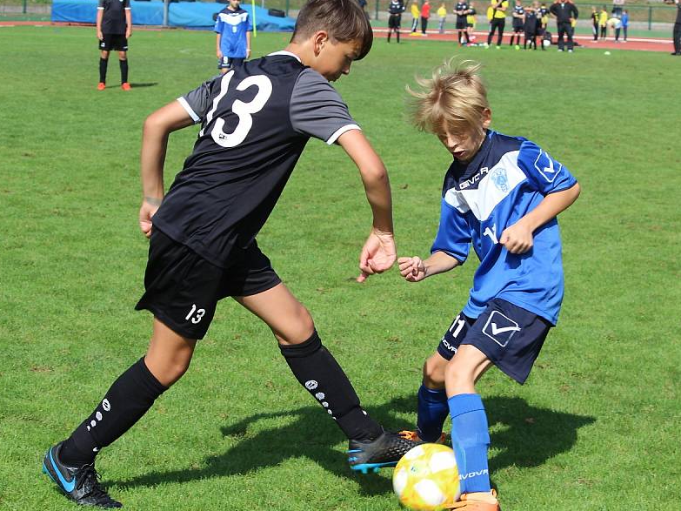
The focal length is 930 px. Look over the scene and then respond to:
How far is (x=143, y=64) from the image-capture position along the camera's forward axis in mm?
23436

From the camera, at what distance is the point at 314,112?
362 centimetres

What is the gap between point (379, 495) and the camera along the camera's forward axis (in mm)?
4354

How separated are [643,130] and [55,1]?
32.0 meters

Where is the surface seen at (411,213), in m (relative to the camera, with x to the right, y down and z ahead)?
(0.75, -0.44, 9.84)

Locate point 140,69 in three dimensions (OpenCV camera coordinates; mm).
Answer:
(-4811, -4477, 22404)

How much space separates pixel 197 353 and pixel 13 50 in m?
21.9

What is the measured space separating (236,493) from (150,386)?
0.67 metres

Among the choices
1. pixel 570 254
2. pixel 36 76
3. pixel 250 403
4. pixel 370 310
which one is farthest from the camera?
pixel 36 76

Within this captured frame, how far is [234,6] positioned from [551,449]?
1578 cm

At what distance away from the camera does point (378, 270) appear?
12.5 ft

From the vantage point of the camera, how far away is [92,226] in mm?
8926

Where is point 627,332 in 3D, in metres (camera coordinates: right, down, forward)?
(2.03, 0.55, 6.58)

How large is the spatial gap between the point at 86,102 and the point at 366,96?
538 centimetres

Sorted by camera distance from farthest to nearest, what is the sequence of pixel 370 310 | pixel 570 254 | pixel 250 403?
pixel 570 254 > pixel 370 310 > pixel 250 403

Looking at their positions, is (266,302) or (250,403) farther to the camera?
(250,403)

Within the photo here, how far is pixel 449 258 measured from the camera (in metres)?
4.50

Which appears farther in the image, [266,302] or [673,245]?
[673,245]

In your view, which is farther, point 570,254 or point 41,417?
point 570,254

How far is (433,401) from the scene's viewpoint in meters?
4.60

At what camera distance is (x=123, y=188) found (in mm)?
10465

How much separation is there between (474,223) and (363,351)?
6.49 feet

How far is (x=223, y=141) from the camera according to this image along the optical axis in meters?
3.84
